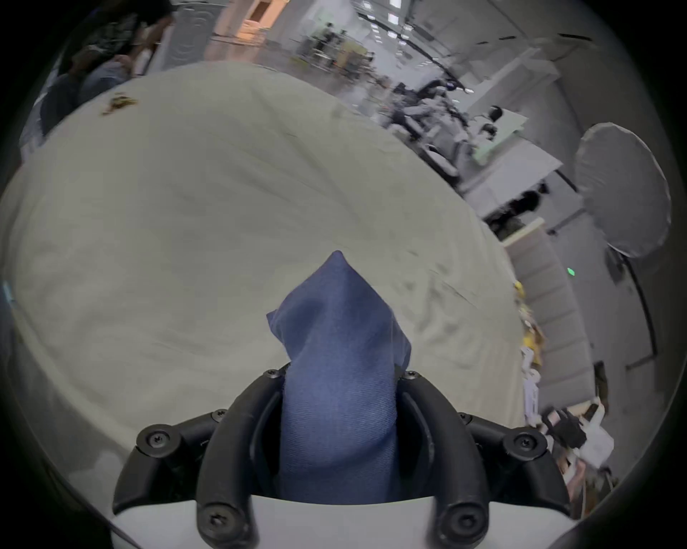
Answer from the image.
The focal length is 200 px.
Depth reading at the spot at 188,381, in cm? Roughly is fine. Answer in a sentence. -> The spot at 188,381 appears at a camera distance of 13 cm.
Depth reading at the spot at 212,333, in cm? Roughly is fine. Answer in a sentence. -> The spot at 212,333 appears at a camera distance of 16 cm.
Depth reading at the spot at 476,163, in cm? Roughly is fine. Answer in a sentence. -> The spot at 476,163 appears at a camera distance of 309 cm.
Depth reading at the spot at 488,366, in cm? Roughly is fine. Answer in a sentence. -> The spot at 488,366 appears at a camera distance of 40 cm.
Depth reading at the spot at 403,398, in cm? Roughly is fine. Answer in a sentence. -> The spot at 403,398 appears at a camera distance of 8 cm.
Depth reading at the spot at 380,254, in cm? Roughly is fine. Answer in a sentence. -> The spot at 380,254 appears at a camera distance of 33 cm.
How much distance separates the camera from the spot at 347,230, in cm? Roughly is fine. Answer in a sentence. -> The spot at 347,230 lies at roughly 31 cm from the camera.
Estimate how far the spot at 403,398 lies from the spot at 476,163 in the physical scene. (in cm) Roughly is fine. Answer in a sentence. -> From the spot at 476,163 to the spot at 403,398 it is 460 cm.
